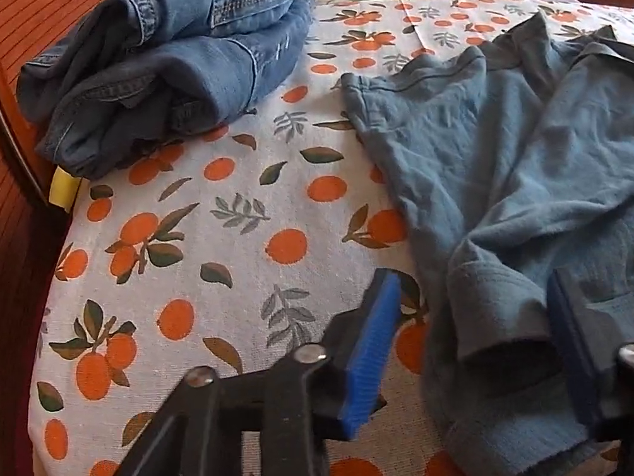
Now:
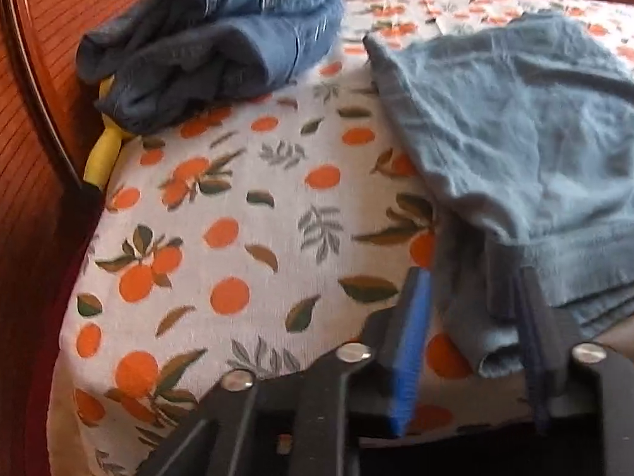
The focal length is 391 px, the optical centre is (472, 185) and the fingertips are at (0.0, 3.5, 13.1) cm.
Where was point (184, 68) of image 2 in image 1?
[125, 105]
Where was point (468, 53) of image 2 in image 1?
[452, 81]
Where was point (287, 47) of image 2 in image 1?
[241, 74]
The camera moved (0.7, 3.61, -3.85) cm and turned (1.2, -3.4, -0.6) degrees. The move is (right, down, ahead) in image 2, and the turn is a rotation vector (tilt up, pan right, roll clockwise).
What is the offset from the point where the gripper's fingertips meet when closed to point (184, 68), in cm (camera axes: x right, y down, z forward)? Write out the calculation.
In image 1: (125, 105)
Lens distortion: too large to triangulate
Depth by eye ≈ 21.3 cm
Right of the camera ≈ -20.4 cm
Down from the camera ≈ -8.3 cm
From the fingertips = (right, down, depth) - fingertips = (-20.4, -8.3, 21.3) - (0.0, 3.5, 13.1) = (-20.4, -11.8, 8.2) cm
Would closing now pinch that exact spot? no
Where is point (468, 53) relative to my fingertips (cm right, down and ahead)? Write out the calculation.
In image 1: (452, 81)
Lens distortion: too large to triangulate
Depth by eye ≈ 31.2 cm
Right of the camera ≈ -0.3 cm
Down from the camera ≈ -11.0 cm
From the fingertips = (right, down, depth) - fingertips = (-0.3, -11.0, 31.2) - (0.0, 3.5, 13.1) = (-0.3, -14.5, 18.1) cm
Would closing now pinch that exact spot? no
